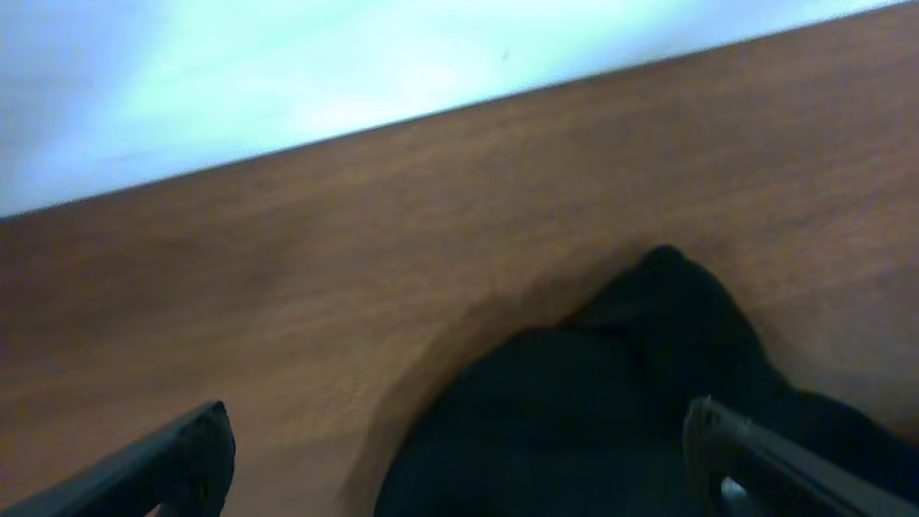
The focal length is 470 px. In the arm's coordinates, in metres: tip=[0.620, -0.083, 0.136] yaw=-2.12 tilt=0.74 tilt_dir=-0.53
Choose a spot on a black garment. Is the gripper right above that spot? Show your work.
Black garment: at (543, 438)
Where the gripper would land: (460, 406)
Error right in the image ≈ 0.039 m
Error up in the image ≈ -0.014 m
Image right, in the arm's axes = (cos(yaw), sin(yaw)) = (cos(-2.12), sin(-2.12)) = (-0.522, -0.853)
Image up, in the arm's axes = (-sin(yaw), cos(yaw)) = (0.853, -0.522)
Move = error right × image right + error up × image up = 0.039 × (-0.522, -0.853) + (-0.014) × (0.853, -0.522) = (-0.032, -0.026) m
Target = tip + move = (0.620, -0.083) + (-0.032, -0.026) = (0.588, -0.109) m
Distance to move = √((-0.032)² + (-0.026)²) = 0.041 m
Lined up (within 0.02 m)? 0.041 ≥ 0.02, so no
